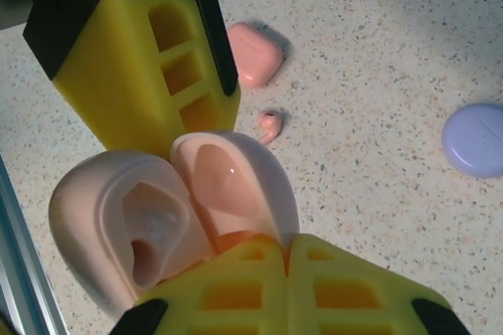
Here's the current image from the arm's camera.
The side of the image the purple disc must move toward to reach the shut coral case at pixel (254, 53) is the left.
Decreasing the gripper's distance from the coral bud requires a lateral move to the left.
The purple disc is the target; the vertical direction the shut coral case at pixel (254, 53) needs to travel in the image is down.
